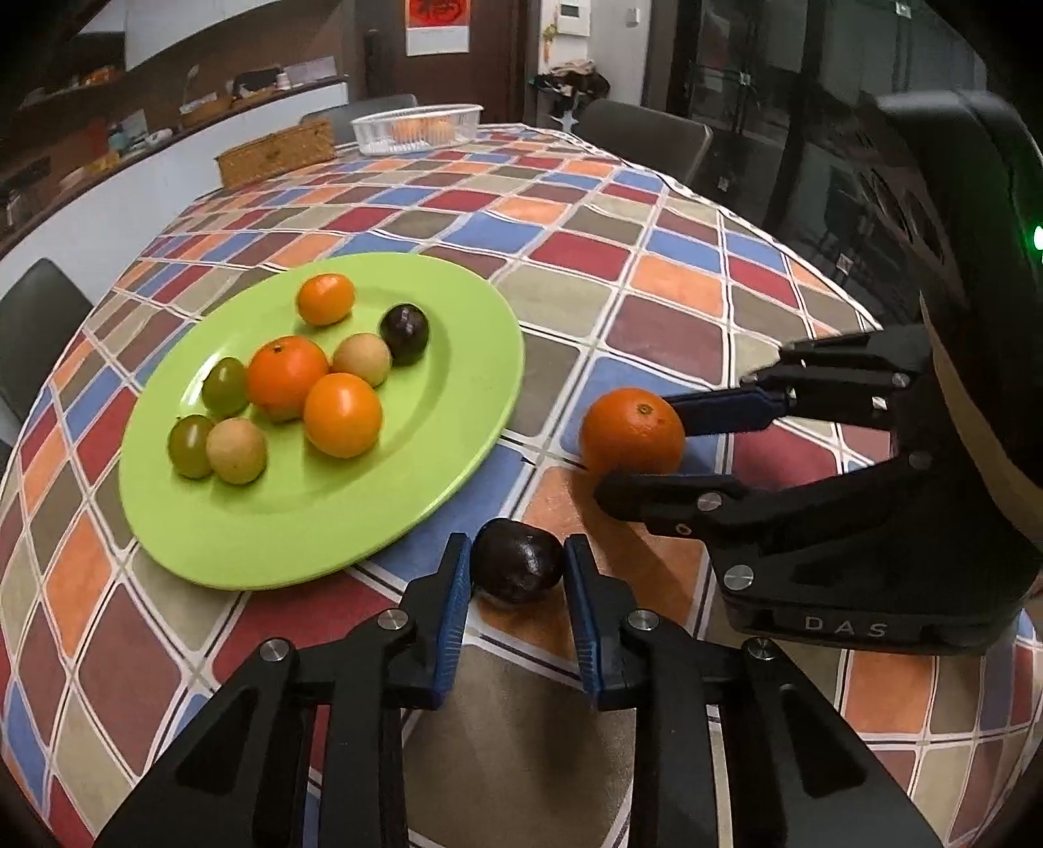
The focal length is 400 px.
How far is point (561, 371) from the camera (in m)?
0.19
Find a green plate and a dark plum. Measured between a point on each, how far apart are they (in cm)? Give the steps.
Green plate: pixel (313, 529), depth ≈ 12.1 cm
Dark plum: pixel (517, 567), depth ≈ 10.9 cm
Gap across the image ≈ 6.9 cm
Depth gap = 12.1 - 10.9 = 1.2 cm
Straight-line distance = √(gap across the image² + depth gap²) = √(6.9² + 1.2²) = 7.0 cm
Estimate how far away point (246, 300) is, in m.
0.21
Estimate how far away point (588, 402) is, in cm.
18.2
